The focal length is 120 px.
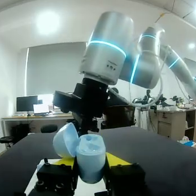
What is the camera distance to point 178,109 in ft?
5.069

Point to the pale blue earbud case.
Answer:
(90, 160)

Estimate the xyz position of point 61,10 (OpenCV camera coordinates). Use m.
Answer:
(-0.598, -1.562, 1.619)

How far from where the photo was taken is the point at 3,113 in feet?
6.030

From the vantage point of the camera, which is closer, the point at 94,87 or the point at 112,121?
the point at 94,87

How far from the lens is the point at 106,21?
0.770ft

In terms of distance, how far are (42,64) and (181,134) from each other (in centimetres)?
315.5

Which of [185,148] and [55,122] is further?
[55,122]

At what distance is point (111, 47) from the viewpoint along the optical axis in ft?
0.772

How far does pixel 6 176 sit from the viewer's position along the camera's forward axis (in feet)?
0.563

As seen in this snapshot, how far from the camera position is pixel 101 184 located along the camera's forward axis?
185 mm

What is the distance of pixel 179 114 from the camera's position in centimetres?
152.3

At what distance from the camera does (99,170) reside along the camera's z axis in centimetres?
8.9

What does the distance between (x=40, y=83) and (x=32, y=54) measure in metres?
0.861

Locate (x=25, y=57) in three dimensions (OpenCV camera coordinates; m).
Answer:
(-1.827, -1.073, 2.505)

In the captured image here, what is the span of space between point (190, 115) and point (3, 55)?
3.866 metres

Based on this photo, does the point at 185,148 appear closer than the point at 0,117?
Yes

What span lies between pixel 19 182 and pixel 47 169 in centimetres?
21.0
